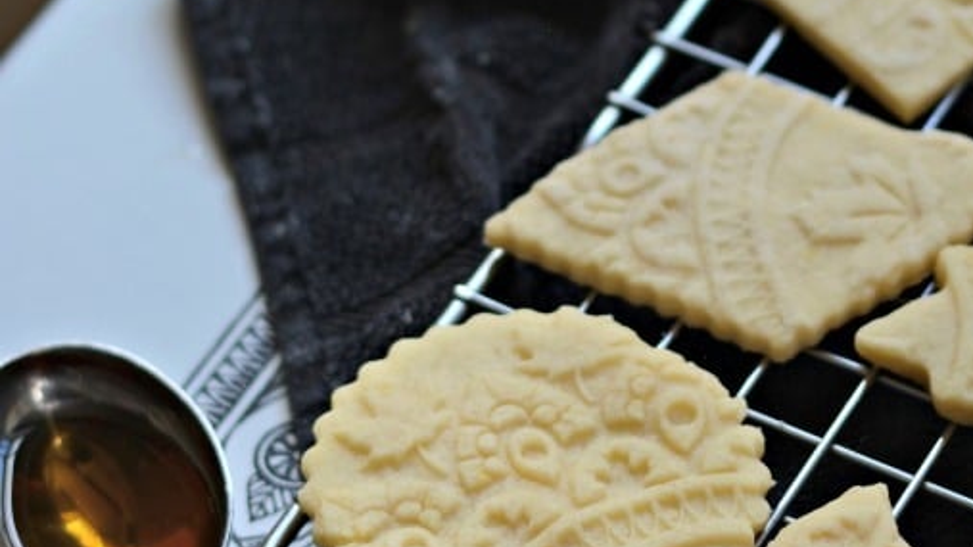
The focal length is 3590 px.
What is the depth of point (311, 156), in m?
0.53
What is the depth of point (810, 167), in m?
0.51
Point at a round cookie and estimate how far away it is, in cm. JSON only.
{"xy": [534, 488], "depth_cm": 47.3}
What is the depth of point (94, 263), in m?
0.52
